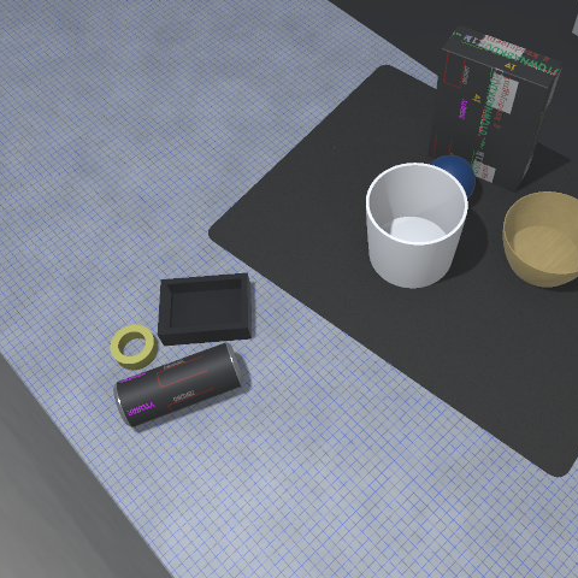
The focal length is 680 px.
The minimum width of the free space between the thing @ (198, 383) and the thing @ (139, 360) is 2.3 cm.
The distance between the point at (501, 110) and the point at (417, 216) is 16.9 cm.
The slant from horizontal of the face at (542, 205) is 77°.
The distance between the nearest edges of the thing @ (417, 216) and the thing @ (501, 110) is 9.4 cm.
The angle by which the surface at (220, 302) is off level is 0°.
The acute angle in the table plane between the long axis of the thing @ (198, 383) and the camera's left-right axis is 20°.
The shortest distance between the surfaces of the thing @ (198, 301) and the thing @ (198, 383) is 1.7 cm.
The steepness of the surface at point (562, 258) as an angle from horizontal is 0°.
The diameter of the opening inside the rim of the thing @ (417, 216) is 11.0 cm.
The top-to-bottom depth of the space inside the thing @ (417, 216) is 9.8 cm.
